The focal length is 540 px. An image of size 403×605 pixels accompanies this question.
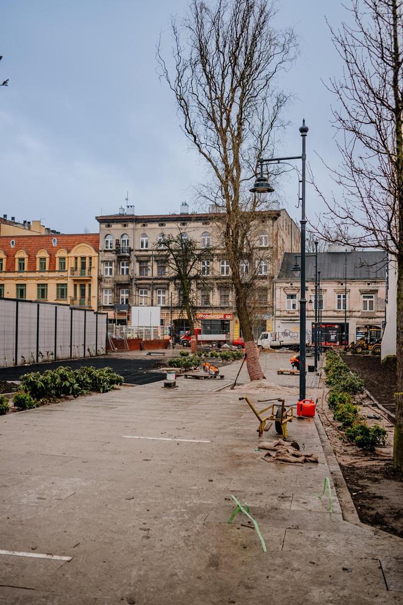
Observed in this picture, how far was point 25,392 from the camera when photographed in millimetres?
14281

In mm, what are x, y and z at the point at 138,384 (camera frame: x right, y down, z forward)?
(-2458, 3163, 20859)

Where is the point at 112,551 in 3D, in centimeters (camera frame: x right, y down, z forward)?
(-78, 220, 475)

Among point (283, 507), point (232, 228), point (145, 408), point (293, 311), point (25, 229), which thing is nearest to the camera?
point (283, 507)

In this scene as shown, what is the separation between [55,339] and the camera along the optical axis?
35.1 meters

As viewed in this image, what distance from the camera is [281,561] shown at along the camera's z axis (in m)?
4.58

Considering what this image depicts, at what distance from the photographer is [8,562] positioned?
4500mm

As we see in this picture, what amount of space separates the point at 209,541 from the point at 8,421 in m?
7.75

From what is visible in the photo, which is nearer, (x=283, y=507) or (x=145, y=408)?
(x=283, y=507)

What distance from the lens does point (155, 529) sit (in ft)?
17.3

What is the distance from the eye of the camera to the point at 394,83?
7578 mm

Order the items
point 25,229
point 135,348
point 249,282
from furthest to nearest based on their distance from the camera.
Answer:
point 25,229 > point 135,348 > point 249,282

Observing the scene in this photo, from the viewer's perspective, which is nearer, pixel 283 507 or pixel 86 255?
pixel 283 507

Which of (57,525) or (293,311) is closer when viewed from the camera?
(57,525)

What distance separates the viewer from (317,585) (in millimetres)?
4191

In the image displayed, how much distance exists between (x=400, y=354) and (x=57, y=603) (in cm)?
561

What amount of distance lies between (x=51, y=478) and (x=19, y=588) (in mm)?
2984

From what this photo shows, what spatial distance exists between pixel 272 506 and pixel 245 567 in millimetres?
1612

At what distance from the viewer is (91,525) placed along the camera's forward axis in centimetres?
538

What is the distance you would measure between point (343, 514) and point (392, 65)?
600 centimetres

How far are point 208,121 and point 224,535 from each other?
1832 cm

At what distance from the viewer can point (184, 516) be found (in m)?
5.66

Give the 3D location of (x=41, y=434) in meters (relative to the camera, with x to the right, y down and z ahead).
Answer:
(-2.99, 2.46, 10.08)
